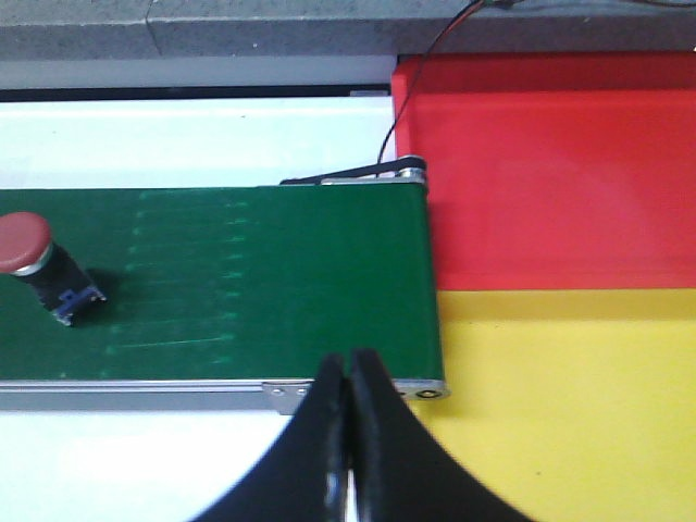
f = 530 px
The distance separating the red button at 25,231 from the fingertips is 27 centimetres.
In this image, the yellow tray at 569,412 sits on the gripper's right.
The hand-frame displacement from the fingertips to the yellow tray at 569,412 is 15 centimetres to the right, 17 centimetres down and 21 centimetres forward.
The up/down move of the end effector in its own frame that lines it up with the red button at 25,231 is 3 centimetres down.
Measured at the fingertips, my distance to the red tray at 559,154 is 44 centimetres.
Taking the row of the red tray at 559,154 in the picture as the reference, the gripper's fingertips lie below it.
